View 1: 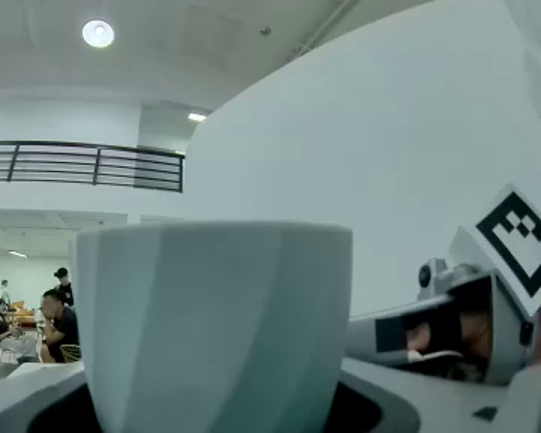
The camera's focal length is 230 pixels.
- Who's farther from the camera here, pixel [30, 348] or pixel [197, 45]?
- Pixel [197, 45].
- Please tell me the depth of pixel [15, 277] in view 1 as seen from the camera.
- 3.89 metres.
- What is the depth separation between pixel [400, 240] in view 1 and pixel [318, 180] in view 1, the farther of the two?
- 0.43 metres.
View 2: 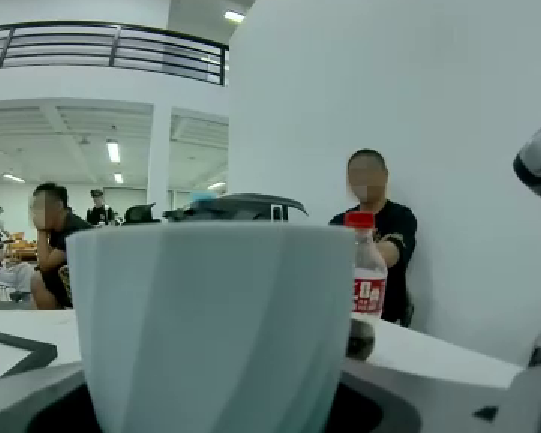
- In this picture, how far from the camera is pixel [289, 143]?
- 1.86 metres.
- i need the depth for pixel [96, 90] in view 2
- 1.95 metres.
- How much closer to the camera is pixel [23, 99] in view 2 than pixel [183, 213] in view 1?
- 2.13 metres.
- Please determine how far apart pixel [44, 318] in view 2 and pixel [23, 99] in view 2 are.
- 3.05 metres.
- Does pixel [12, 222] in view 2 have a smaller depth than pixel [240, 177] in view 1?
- Nope.
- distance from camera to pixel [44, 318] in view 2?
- 0.20 metres.
